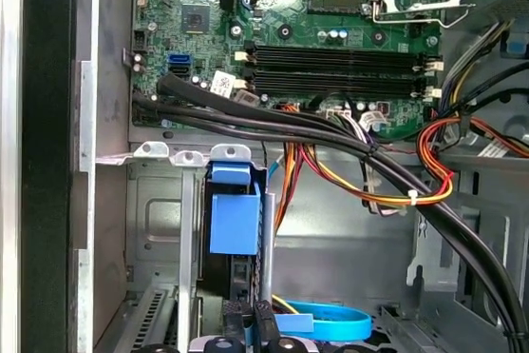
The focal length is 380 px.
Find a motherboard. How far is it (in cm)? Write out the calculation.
Location: (259, 19)
Opposite edges: (135, 24), (439, 37)
Apparent size = √((439 - 135)² + (37 - 24)²) = 304 px
Physical size ≈ 24.4 cm
Depth = focal length · physical size / apparent size = 380 · 24.4 / 304 = 30.5 cm
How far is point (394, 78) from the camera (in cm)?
29.7
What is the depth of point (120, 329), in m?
0.252
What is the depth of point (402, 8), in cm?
29.5
